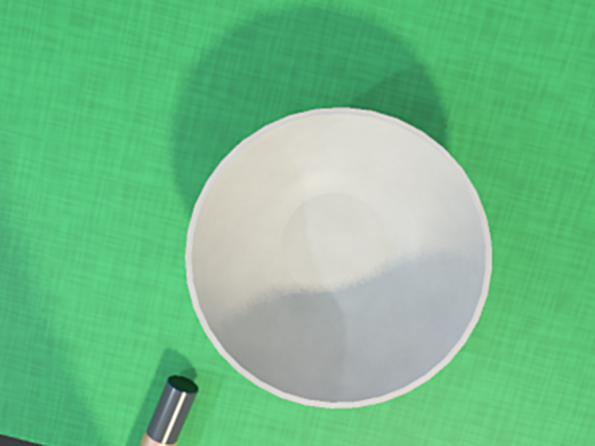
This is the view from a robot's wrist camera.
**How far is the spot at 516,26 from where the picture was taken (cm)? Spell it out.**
Thirty-five centimetres

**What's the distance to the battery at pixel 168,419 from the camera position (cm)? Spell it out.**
Thirty-seven centimetres

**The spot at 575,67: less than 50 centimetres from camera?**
Yes

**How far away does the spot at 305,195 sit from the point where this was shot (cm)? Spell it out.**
Thirty-six centimetres

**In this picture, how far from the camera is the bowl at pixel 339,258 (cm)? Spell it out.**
Thirty-seven centimetres

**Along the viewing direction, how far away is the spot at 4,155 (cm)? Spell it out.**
Thirty-seven centimetres

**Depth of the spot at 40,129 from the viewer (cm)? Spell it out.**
Thirty-six centimetres

